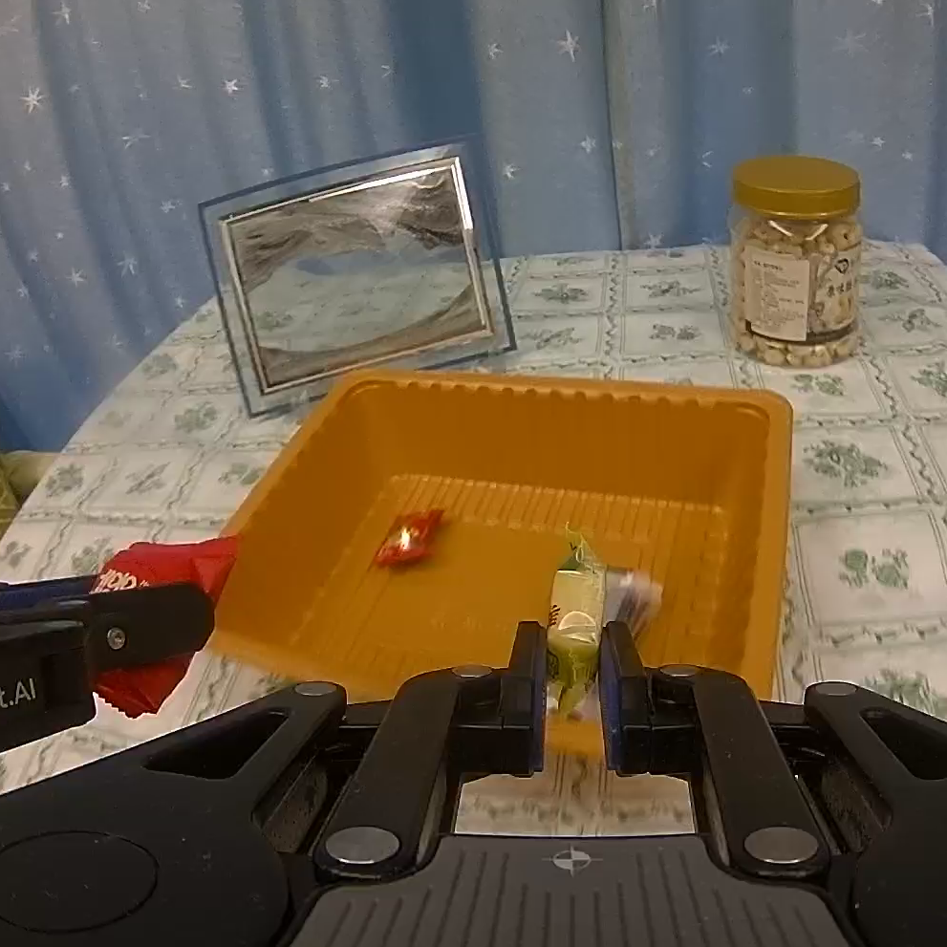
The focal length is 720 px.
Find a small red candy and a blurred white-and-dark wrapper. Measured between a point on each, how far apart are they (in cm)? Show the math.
Small red candy: at (408, 539), depth ≈ 38.8 cm
Blurred white-and-dark wrapper: at (635, 596), depth ≈ 33.7 cm
Gap in the image plane ≈ 12.2 cm
Depth gap = 38.8 - 33.7 = 5.1 cm
Distance = √(gap in the image plane² + depth gap²) = √(12.2² + 5.1²) = 13.2 cm
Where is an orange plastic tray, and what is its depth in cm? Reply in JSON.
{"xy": [564, 419], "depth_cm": 40.1}
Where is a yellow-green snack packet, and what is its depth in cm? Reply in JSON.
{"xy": [578, 611], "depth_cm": 13.9}
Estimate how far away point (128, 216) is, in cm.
75.0
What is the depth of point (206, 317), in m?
0.689
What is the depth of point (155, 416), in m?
0.556
